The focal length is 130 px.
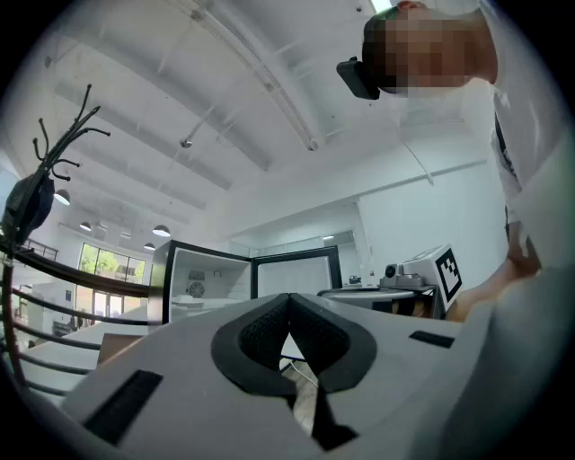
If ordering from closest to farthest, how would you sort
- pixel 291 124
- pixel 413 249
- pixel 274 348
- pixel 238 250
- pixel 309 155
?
pixel 274 348 < pixel 413 249 < pixel 291 124 < pixel 309 155 < pixel 238 250

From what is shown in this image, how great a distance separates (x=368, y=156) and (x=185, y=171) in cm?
489.4

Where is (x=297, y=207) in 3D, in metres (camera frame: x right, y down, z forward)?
(0.203, -0.503, 3.004)

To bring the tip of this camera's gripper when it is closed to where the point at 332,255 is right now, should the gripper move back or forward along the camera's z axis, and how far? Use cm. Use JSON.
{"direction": "forward", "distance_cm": 50.4}

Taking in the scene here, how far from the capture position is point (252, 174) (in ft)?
12.773

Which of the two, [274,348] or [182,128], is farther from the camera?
[182,128]

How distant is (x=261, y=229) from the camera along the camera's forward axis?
374.0 centimetres

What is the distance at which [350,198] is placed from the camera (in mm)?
2445

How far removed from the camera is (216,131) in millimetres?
2490

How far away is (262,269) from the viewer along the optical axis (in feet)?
2.461

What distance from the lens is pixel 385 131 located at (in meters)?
2.281

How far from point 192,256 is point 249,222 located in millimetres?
3160

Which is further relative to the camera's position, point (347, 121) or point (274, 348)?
point (347, 121)

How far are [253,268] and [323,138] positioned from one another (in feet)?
10.701

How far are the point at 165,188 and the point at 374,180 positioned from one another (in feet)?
19.598

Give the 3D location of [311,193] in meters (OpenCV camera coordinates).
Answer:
(0.491, -0.784, 2.880)

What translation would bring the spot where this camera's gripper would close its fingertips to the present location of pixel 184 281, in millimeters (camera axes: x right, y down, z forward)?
(-594, 241, 517)

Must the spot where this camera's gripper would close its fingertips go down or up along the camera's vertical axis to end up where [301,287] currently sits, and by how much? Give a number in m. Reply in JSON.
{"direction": "down", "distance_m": 0.230}

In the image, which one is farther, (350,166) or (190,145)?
(350,166)

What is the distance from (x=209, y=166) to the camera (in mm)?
3421

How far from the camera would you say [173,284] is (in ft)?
1.861

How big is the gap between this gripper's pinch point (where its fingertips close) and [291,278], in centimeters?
59.0

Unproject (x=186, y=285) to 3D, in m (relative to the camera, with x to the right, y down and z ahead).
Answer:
(-0.578, 0.316, 0.628)

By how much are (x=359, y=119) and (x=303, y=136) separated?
1.350m

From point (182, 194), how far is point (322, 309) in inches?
226.12

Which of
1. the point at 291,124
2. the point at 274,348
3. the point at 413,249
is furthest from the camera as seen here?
the point at 291,124

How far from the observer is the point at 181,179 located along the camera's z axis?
3.584 m
